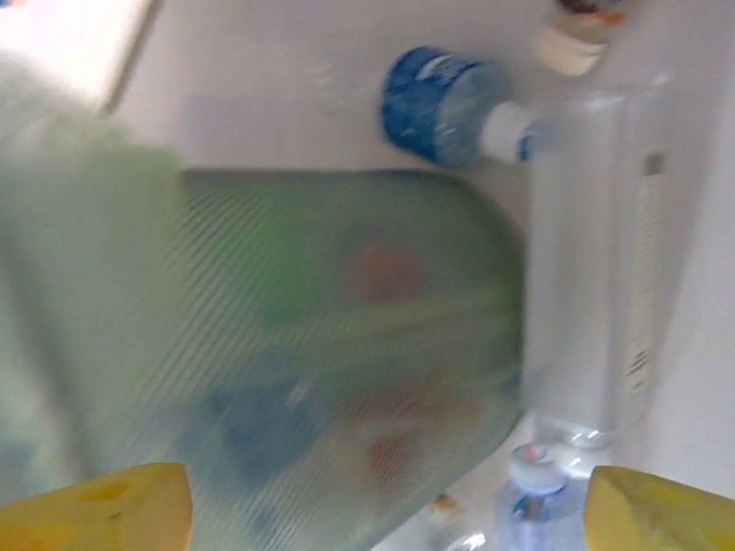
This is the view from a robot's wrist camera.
closer to camera (the surface at (x=598, y=289) vs the surface at (x=22, y=529)):
The surface at (x=22, y=529)
distance from camera to the surface at (x=345, y=280):
251 mm
distance between the surface at (x=22, y=529) and the surface at (x=248, y=307):
144 mm
farther from lens, the surface at (x=28, y=162) or the surface at (x=248, y=307):
The surface at (x=248, y=307)
